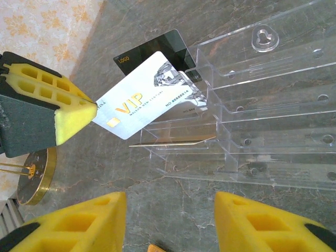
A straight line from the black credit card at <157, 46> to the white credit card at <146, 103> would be 5.3cm long.
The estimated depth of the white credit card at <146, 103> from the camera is 18.6cm.
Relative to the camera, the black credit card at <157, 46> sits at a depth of 18.6cm.
